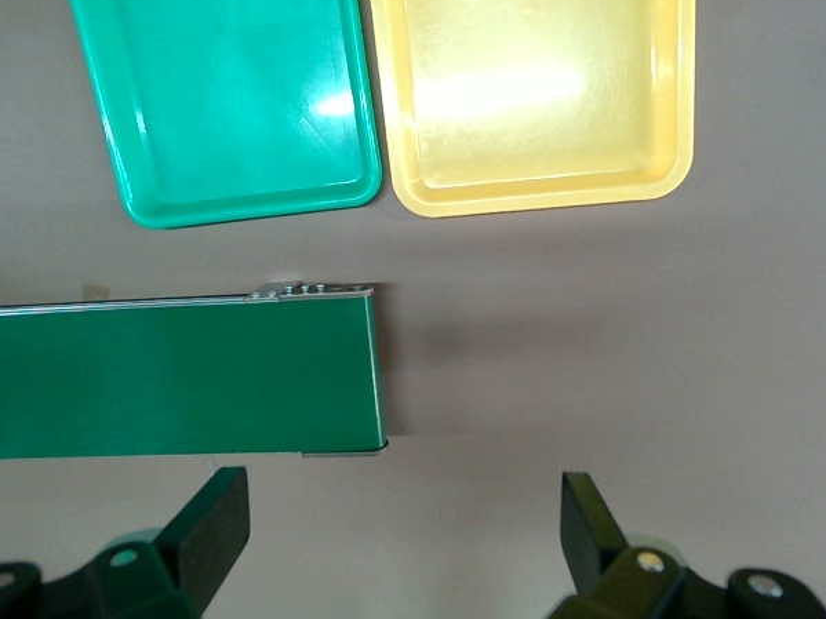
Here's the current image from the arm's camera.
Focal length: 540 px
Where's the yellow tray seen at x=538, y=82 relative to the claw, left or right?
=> Right
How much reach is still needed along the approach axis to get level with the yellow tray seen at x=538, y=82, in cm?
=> 34.0 cm
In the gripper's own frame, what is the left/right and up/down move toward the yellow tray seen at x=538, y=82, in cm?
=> Right 9.8 cm; up 20.9 cm
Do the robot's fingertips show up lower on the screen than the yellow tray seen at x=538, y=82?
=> Yes
